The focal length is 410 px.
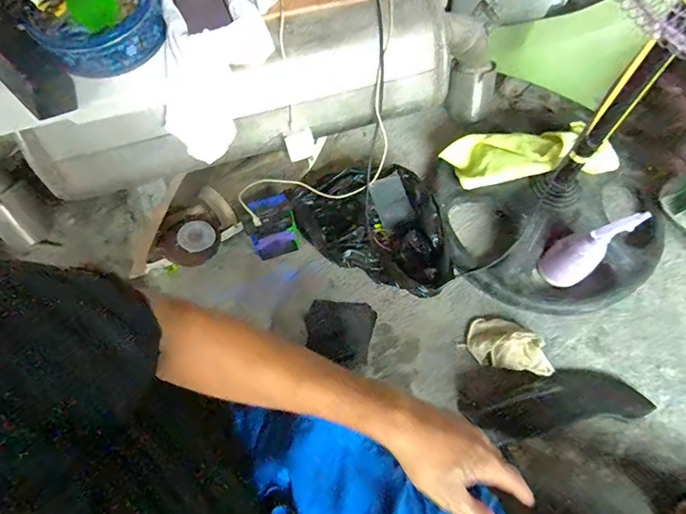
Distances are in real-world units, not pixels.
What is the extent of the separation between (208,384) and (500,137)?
0.75 meters

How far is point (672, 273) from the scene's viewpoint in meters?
0.82

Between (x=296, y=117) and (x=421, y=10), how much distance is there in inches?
11.15

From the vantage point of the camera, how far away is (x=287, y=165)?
84.7cm

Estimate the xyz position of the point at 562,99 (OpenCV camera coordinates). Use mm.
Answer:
(523, -375, 977)

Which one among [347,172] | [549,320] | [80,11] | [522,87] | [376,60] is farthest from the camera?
[522,87]

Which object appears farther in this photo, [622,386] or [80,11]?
[622,386]

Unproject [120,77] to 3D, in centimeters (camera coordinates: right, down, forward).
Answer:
(-33.7, -27.2, 62.1)

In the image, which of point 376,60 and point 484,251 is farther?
point 484,251

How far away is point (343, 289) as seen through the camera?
0.83 metres

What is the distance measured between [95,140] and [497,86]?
0.88 m

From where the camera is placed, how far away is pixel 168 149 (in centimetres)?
69.7

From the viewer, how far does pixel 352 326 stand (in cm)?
81.3

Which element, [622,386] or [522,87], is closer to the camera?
[622,386]

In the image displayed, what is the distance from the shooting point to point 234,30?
615 mm

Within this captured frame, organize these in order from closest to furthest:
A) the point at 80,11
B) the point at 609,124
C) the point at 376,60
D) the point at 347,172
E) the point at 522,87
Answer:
the point at 80,11, the point at 609,124, the point at 376,60, the point at 347,172, the point at 522,87

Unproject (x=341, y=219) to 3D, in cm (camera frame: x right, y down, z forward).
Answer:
(-0.4, -7.9, 87.0)

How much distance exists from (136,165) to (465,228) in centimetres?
64.9

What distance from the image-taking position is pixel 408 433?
36.0 cm

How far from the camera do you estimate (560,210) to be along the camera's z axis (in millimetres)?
799

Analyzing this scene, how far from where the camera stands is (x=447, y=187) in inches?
35.17

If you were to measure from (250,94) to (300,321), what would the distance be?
42.9cm

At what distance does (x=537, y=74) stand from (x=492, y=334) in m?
0.60
